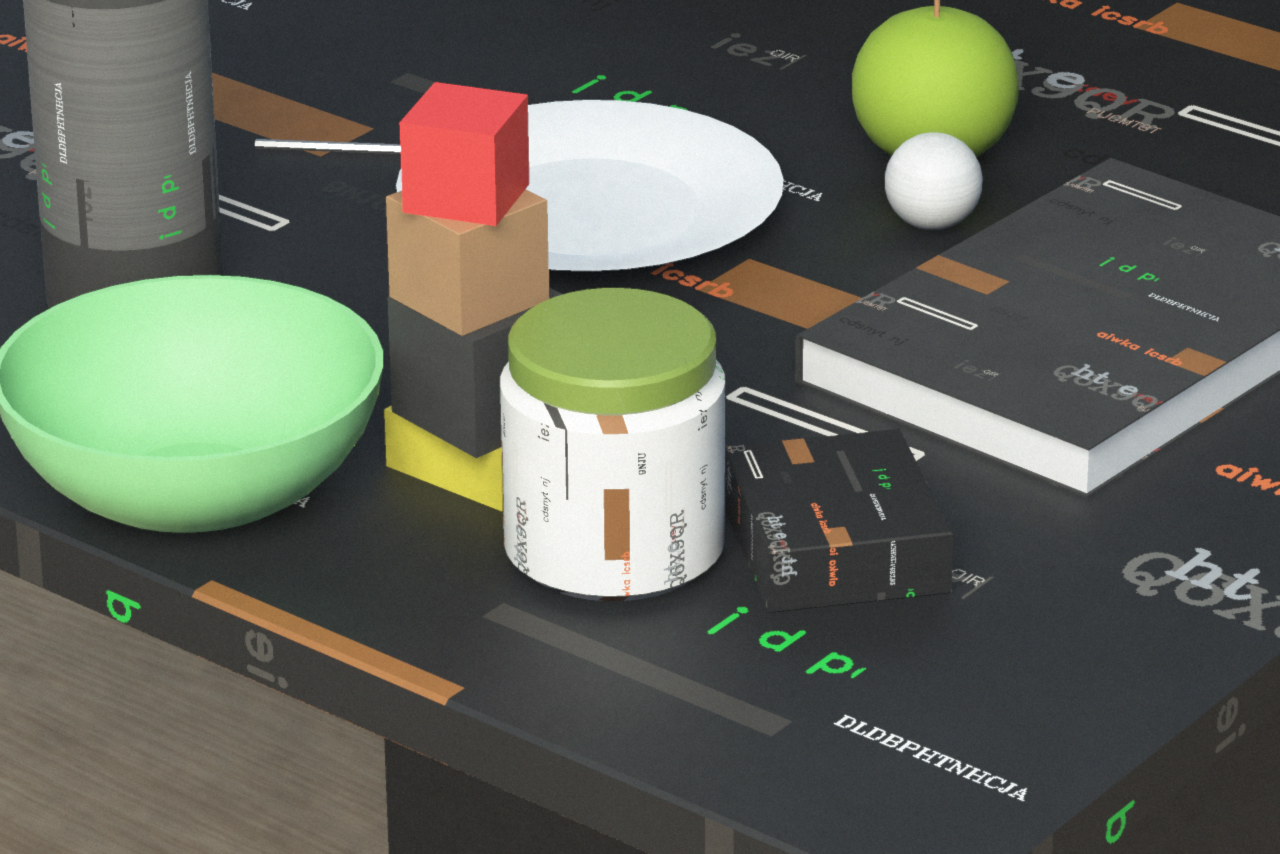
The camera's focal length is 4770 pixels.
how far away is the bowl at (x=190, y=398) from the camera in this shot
1.94 meters

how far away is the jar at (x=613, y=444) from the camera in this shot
1.78 meters

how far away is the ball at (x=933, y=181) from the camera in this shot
2.07 meters

